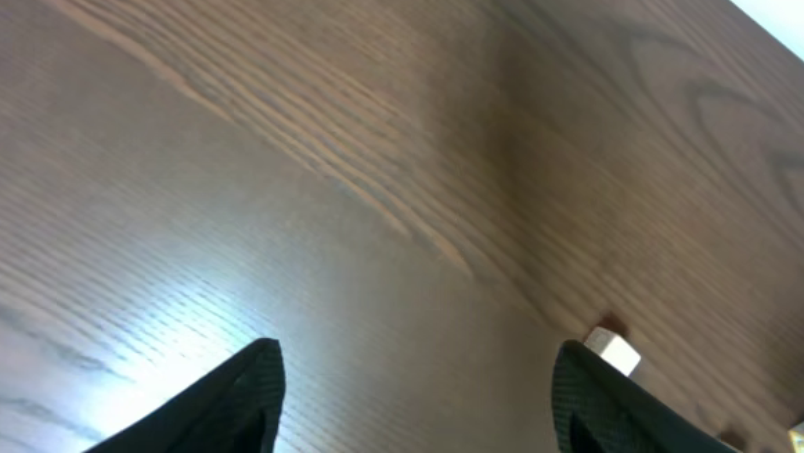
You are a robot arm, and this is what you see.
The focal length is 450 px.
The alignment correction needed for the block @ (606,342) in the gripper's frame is 15.3 centimeters to the right and 18.4 centimeters down.
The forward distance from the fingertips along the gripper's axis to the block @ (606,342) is 20.1 centimeters.
